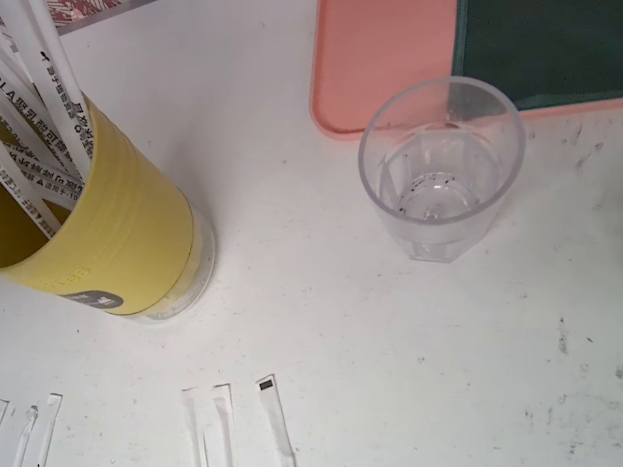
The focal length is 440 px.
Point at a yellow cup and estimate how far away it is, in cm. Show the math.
Pixel: (127, 257)
Opposite edges: (33, 288), (155, 167)
Apparent size = sqrt((155 - 33)^2 + (288 - 167)^2) = 172 px
Real size: about 10.6 cm
Distance = focal length * real size / apparent size = 440 * 10.6 / 172 = 27.1 cm
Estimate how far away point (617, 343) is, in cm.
26.3
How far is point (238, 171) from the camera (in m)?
0.392
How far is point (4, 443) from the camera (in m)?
0.414
